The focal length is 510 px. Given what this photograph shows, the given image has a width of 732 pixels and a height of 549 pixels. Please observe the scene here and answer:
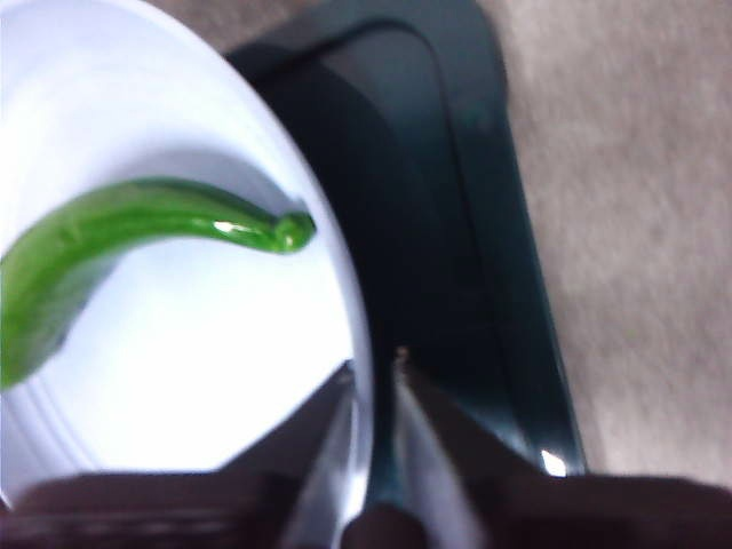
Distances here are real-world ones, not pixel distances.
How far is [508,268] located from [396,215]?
0.03 m

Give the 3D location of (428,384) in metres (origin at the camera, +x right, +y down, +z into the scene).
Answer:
(0.012, 0.025, 0.113)

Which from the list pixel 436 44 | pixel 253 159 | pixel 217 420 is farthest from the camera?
pixel 217 420

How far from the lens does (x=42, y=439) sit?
8.53 inches

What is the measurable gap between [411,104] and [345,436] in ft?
0.26

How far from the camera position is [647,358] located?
0.375 ft

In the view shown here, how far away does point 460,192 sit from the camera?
0.404 feet

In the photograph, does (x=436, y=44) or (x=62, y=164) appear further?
(x=62, y=164)

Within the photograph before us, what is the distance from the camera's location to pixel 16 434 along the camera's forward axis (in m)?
0.22

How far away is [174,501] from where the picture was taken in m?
0.05

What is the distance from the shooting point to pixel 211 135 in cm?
14.6

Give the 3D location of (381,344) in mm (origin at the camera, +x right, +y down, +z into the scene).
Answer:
(2, 20, 141)

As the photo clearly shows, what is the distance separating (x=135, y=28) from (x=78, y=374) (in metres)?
0.14

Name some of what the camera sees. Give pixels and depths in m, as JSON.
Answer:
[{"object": "plate", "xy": [173, 379], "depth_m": 0.181}, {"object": "pepper", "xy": [127, 228], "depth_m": 0.145}]

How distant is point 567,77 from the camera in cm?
11.2

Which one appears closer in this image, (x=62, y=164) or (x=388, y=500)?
(x=388, y=500)

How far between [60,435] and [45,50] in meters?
0.15

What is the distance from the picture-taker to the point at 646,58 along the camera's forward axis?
10.5cm
